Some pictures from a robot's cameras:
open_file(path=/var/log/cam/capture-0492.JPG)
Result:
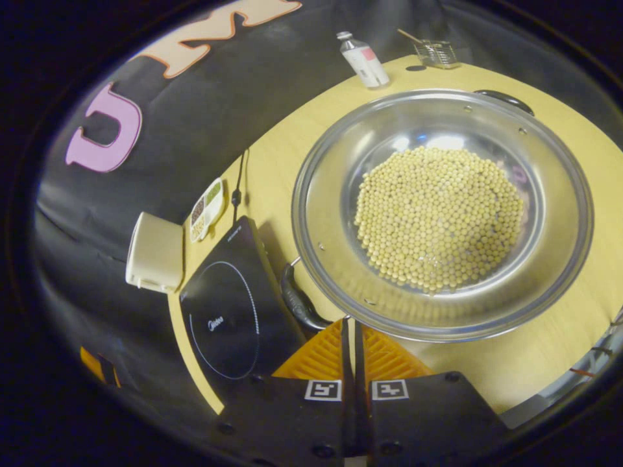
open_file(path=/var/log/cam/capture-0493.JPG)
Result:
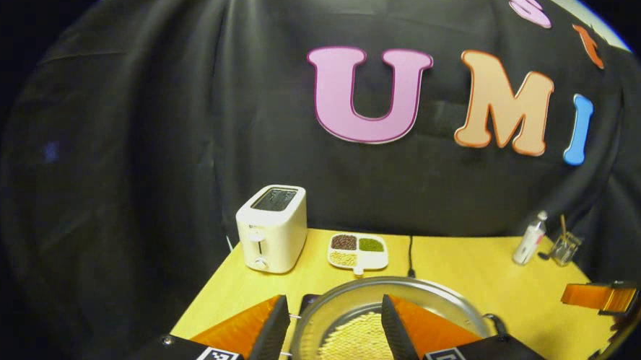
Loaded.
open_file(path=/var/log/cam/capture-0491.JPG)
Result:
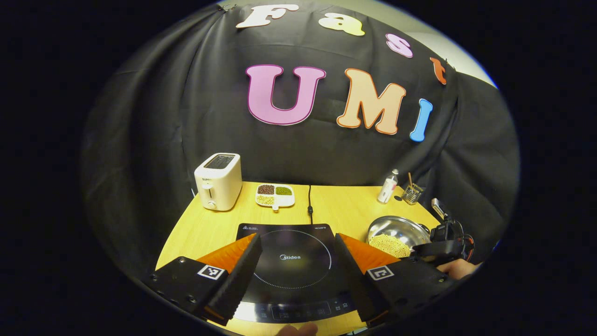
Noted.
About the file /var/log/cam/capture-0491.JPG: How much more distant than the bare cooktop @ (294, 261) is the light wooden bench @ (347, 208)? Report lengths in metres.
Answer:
That's about 0.298 m.
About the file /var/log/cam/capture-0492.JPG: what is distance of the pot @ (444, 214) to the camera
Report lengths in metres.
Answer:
I'd estimate 0.187 m.
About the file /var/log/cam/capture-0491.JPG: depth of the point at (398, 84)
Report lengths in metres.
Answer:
I'd say 0.460 m.
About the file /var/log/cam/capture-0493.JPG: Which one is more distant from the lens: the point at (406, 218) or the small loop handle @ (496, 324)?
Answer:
The point at (406, 218) is further.
